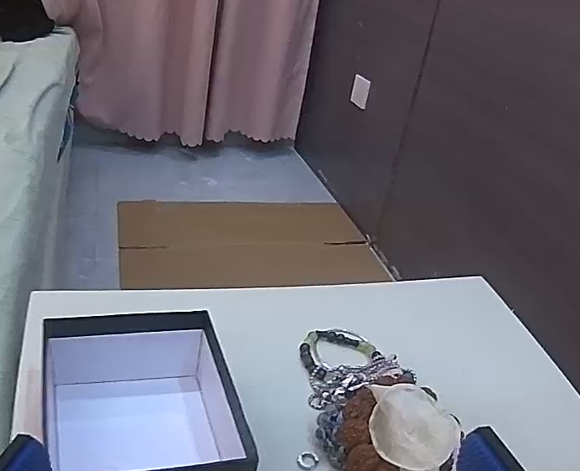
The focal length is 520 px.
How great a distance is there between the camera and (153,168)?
1.676 metres

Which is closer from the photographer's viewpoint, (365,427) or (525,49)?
(365,427)

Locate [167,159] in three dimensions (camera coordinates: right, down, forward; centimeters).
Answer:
(-42.4, -26.9, 175.0)

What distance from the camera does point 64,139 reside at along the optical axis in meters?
1.086

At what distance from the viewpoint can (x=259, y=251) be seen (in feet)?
4.402

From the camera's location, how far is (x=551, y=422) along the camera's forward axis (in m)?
0.362

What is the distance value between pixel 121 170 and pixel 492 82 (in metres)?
1.176

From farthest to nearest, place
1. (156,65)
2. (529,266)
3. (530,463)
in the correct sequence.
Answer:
(156,65) → (529,266) → (530,463)

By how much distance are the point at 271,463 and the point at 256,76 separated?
158.8cm

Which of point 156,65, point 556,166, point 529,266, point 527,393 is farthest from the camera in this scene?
point 156,65

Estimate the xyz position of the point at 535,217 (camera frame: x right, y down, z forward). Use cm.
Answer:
(45.6, -4.1, 88.3)

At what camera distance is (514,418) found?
363mm

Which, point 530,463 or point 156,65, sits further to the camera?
point 156,65

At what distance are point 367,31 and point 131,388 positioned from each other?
136.8cm

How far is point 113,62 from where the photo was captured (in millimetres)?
1585

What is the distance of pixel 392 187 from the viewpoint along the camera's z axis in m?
1.353

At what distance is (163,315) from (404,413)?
16.1 cm

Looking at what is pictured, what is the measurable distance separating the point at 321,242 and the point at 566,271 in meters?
0.746

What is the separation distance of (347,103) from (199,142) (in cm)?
53.5

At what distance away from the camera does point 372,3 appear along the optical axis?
4.605 feet

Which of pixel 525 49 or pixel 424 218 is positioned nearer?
pixel 525 49

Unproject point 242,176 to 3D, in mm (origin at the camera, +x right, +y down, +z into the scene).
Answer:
(-157, -199, 1720)

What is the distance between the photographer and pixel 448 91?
3.653ft
